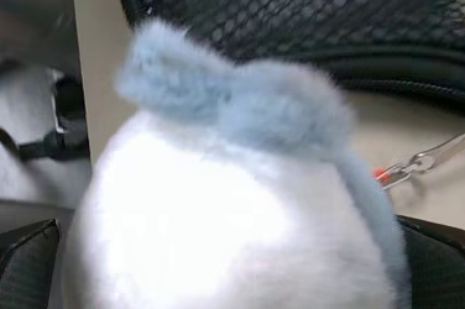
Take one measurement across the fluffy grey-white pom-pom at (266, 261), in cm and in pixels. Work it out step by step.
True size ≈ 6.3 cm
Endpoints: (81, 204), (409, 306)
Size in pixels = √((409 - 81)² + (306 - 204)²) = 343 px
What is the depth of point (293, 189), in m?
0.077
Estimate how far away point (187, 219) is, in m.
0.081
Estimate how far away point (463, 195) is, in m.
0.152
